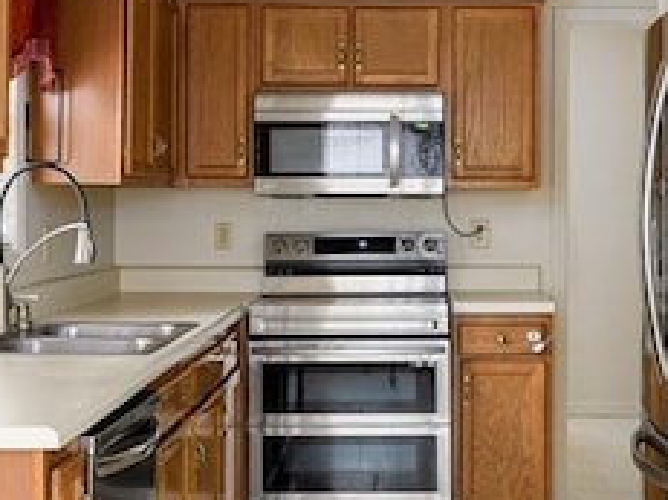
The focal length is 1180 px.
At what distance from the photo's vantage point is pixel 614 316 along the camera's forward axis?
23.1 ft

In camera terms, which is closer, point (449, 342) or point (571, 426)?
point (449, 342)

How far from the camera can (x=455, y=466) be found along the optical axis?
448 centimetres

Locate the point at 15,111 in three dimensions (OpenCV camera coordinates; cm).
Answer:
(-98, -43, 368)

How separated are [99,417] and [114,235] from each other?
8.84 feet

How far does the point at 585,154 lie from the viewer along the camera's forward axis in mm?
7028

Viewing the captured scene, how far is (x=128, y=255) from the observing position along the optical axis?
4951mm

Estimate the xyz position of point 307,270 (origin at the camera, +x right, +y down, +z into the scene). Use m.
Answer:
(-0.10, 0.08, 4.77)

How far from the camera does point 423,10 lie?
15.1 feet

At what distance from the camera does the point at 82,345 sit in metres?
3.16

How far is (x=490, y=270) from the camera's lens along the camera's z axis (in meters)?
4.90

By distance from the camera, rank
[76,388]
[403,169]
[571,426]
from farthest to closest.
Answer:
[571,426]
[403,169]
[76,388]

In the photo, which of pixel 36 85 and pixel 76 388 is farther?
pixel 36 85

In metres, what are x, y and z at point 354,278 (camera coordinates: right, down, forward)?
(0.08, 0.11, 4.71)

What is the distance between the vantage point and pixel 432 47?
459 centimetres

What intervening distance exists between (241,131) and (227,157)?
0.12 metres

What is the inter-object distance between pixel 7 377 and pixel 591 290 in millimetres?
5024

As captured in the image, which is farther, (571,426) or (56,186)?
(571,426)

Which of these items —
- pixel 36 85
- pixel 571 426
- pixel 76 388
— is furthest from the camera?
pixel 571 426

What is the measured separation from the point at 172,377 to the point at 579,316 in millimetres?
4479

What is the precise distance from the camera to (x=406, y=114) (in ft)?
14.9

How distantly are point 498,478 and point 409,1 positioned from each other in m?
1.87

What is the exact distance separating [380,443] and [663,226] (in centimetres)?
179
